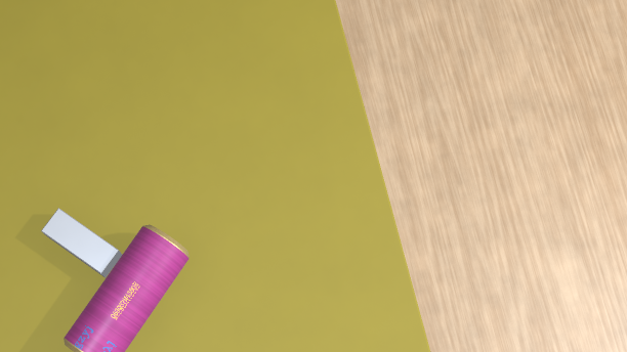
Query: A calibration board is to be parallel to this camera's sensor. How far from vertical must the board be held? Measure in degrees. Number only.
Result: 74
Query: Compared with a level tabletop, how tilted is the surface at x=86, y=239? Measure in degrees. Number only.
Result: 0
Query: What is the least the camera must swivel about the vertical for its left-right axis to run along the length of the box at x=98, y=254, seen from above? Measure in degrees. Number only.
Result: 34
